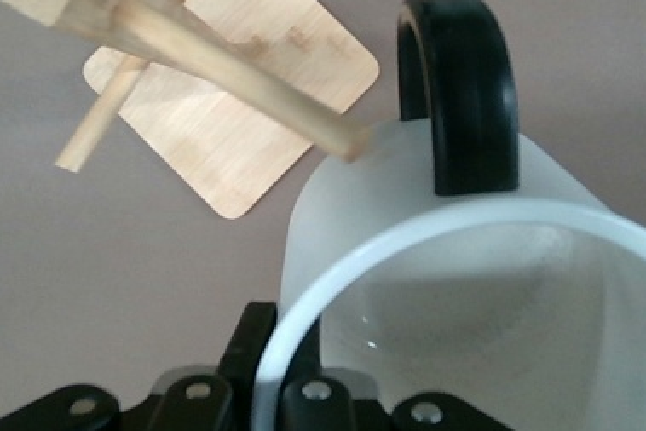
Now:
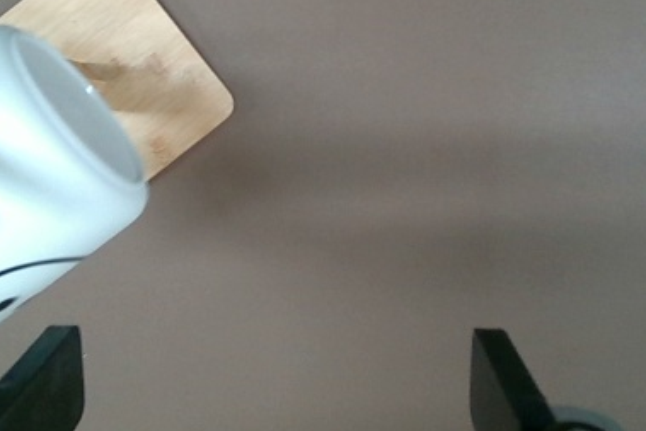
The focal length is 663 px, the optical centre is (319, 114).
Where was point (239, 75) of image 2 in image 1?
[379, 38]
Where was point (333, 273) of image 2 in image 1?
hidden
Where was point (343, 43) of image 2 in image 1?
out of view
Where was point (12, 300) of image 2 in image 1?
moved
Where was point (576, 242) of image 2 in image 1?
out of view
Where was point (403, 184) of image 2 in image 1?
[558, 128]
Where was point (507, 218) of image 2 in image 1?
out of view
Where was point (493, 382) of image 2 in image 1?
on the gripper
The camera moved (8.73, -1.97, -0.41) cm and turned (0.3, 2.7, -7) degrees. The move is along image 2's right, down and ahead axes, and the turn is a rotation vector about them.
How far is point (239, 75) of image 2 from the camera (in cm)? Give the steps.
In image 1: (379, 38)
Lens distortion: small
Without the rotation = (379, 38) rotated by (-0.3, -2.7, 7) degrees = (356, 48)
Parallax in x = 356 − 239 = 117 px
Pixels from centre = 356 − 319 = 37 px
Depth = (focal length × move right − pixels from centre × move ahead) / parallax = (663 × 8.73 − 37 × (-0.41)) / 117 = (5787.99 − (-15.17)) / 117 = 5803.16 / 117 = 49.6 cm
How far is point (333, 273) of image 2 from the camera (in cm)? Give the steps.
In image 1: hidden, so can't triangulate
Depth by eye ≈ 49.5 cm
